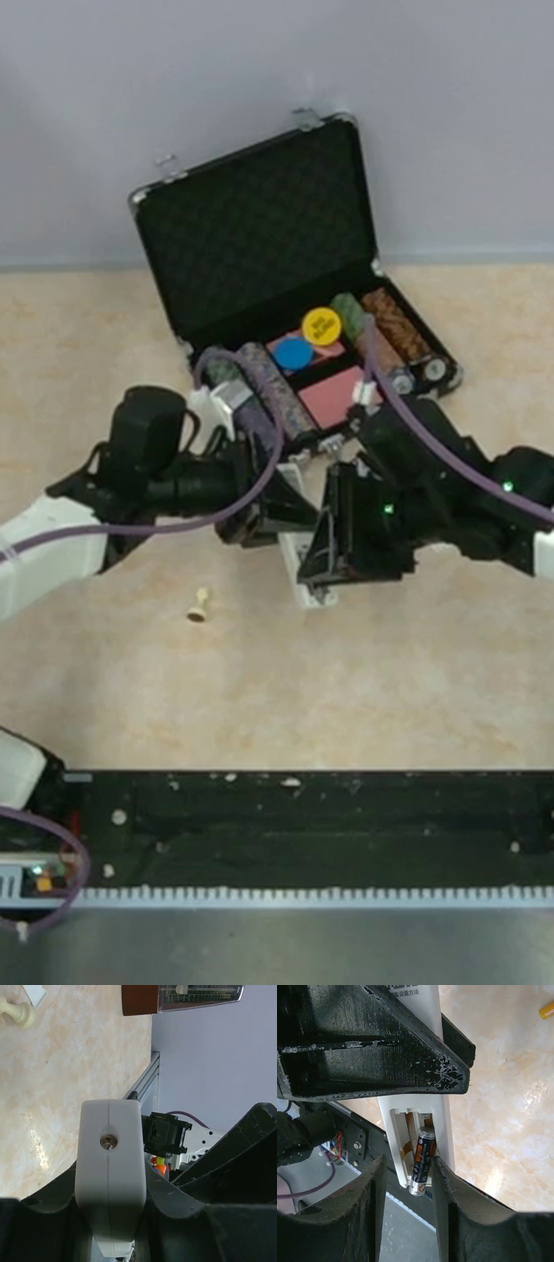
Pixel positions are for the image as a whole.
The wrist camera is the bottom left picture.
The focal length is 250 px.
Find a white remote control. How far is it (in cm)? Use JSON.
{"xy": [110, 1158], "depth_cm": 7.8}
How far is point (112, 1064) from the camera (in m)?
0.480
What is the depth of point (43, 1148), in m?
0.335
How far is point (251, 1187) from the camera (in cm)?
16.5
